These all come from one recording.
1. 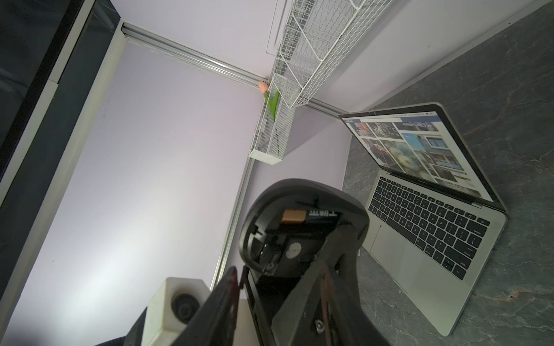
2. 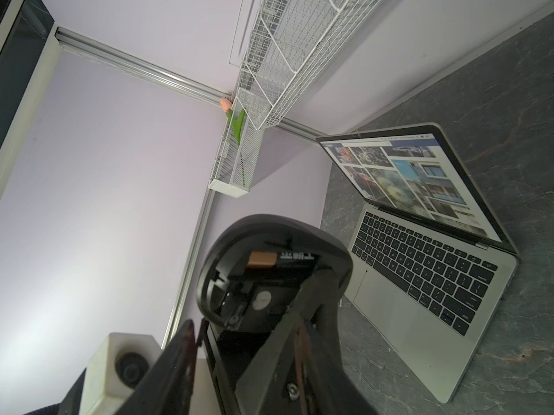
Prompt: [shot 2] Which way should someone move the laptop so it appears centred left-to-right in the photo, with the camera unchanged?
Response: Left

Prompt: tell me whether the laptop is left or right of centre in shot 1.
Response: Right

